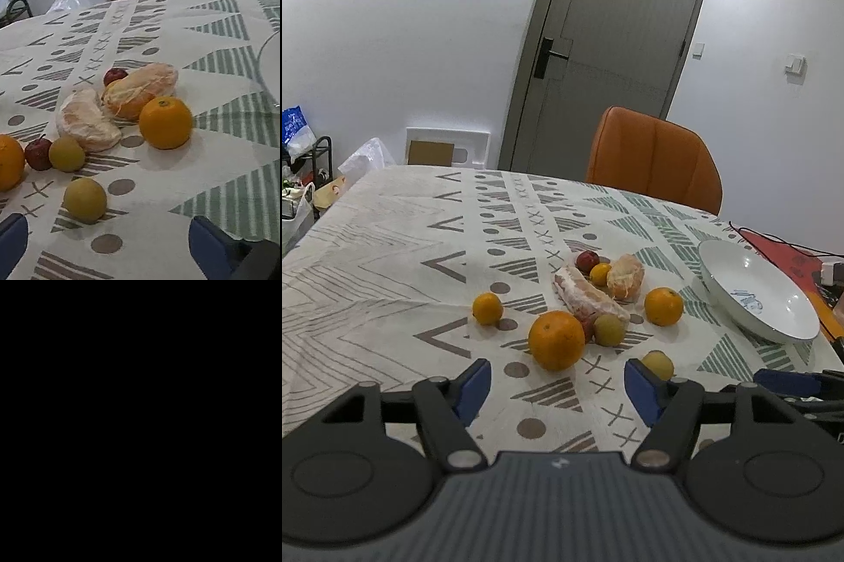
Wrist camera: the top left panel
[request] Can I get the width of the fruits at [85, 199]?
(A) 0.073 m
(B) 0.046 m
(C) 0.029 m
[reply] C
[request] How far off is the fruits at [85, 199] from whoever took this picture?
(A) 0.751 m
(B) 0.408 m
(C) 0.221 m
[reply] C
